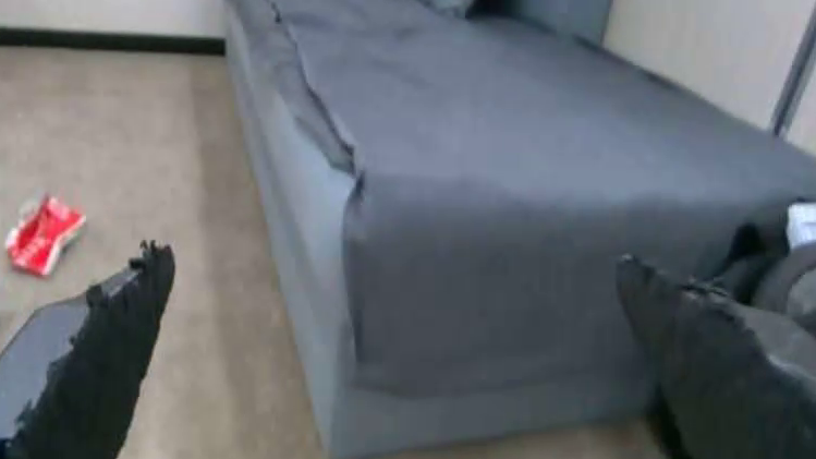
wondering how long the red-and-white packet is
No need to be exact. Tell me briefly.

Roughly 6 inches.

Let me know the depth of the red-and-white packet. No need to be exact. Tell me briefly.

It's about 37 inches away.

